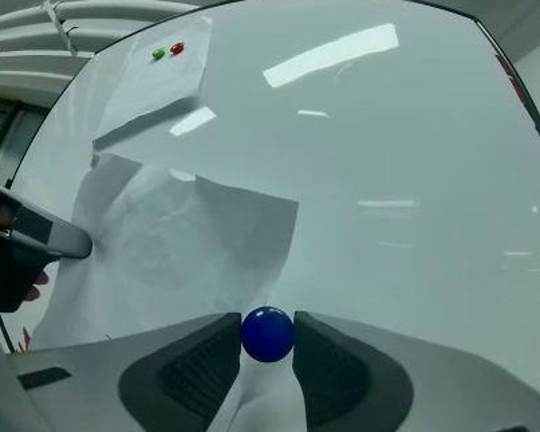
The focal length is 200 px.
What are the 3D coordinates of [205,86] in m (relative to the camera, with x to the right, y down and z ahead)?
(-0.084, -0.168, 0.231)

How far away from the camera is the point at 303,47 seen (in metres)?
0.22

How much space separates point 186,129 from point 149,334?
20.8 cm

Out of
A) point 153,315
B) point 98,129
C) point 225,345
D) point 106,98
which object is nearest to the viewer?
point 225,345

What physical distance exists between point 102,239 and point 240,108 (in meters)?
0.20

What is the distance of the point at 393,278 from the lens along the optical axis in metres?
0.12

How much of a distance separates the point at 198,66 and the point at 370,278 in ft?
1.09

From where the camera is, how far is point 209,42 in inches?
10.84

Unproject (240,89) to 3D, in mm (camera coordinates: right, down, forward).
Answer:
(-35, -149, 213)

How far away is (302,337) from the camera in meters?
0.10

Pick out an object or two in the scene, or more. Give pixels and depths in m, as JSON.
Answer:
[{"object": "round blue magnet", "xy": [268, 336], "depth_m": 0.102}]

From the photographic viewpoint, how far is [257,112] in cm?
19.5

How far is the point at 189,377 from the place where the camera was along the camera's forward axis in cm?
6.3

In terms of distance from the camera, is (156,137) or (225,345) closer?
(225,345)

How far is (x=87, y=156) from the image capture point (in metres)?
0.25

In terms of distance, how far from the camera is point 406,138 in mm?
153

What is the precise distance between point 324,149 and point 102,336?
0.28 meters

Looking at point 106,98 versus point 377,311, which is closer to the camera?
point 377,311
